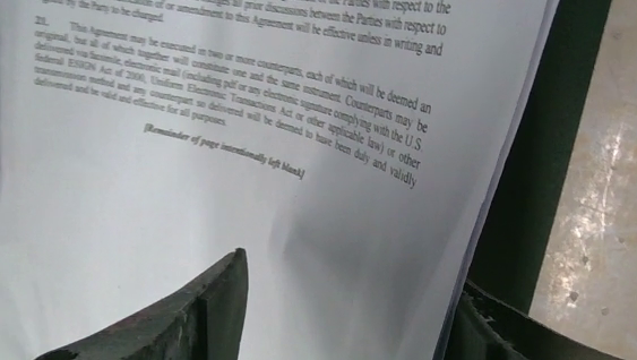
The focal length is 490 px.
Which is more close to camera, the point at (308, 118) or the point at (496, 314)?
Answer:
the point at (496, 314)
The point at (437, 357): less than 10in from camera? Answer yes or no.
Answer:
yes
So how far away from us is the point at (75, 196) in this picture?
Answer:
approximately 7.6in
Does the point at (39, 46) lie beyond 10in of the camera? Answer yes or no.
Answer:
no
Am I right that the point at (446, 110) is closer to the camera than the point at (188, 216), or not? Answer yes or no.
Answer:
yes
